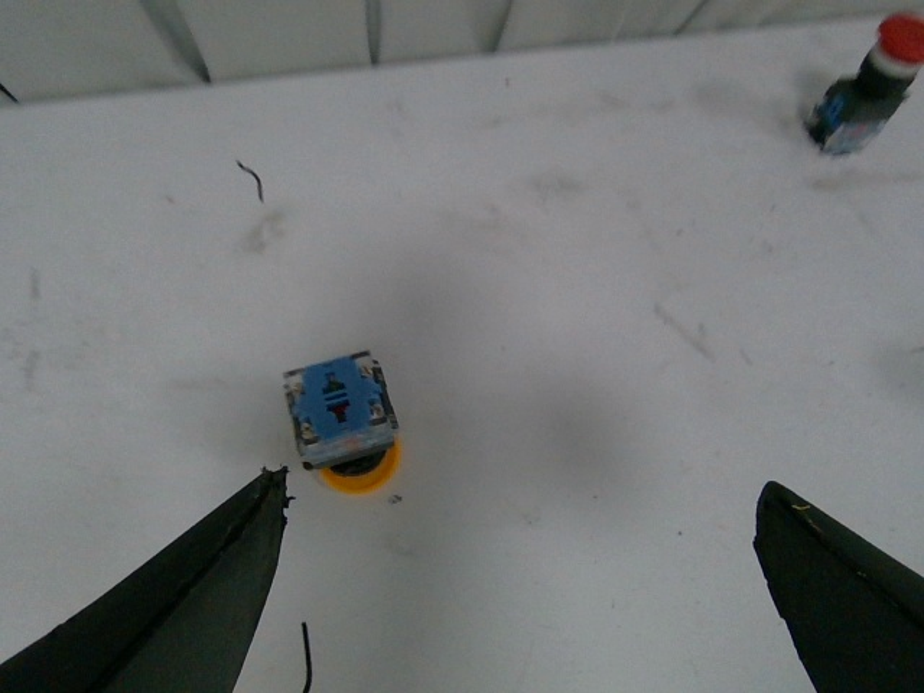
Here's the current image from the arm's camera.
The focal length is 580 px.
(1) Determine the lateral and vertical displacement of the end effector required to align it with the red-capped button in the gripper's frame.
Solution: Go 23.5cm to the right and 6.3cm up.
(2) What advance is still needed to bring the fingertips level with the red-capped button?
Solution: Something like 28.9cm.
